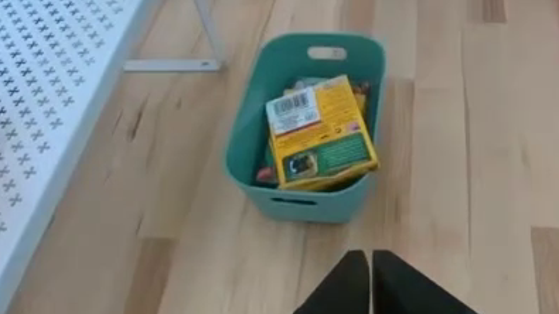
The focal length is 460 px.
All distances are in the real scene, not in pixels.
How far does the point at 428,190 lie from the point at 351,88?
0.370 ft

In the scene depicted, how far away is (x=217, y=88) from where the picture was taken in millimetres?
462

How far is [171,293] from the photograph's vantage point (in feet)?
1.123

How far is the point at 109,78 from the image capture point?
292 mm

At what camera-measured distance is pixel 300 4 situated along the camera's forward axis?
51.6 cm

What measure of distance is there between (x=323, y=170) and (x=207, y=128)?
0.491 ft

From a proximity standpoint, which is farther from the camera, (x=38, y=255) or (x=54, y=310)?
(x=38, y=255)

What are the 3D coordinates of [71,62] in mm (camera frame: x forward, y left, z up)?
(295, 124, 56)

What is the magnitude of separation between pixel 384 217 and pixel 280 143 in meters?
0.097

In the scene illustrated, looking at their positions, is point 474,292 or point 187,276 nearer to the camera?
point 474,292

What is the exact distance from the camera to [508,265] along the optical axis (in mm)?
302

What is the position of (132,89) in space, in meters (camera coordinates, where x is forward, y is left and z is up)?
(0.484, 0.146, 0.066)

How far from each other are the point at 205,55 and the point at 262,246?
0.233m

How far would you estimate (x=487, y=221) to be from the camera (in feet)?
1.065

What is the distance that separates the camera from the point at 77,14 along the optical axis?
32.4 centimetres

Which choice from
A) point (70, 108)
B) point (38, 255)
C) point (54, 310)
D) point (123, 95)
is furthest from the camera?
point (123, 95)

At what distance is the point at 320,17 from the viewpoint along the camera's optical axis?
49.7 centimetres

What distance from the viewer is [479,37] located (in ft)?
1.435

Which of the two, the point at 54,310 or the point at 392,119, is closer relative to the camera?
the point at 54,310

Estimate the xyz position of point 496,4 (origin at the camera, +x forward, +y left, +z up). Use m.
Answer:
(0.460, -0.224, 0.157)

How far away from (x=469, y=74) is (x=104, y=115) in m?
0.351

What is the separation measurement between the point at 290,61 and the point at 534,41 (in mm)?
235

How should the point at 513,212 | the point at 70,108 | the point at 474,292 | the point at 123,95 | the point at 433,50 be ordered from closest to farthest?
the point at 70,108 → the point at 474,292 → the point at 513,212 → the point at 433,50 → the point at 123,95
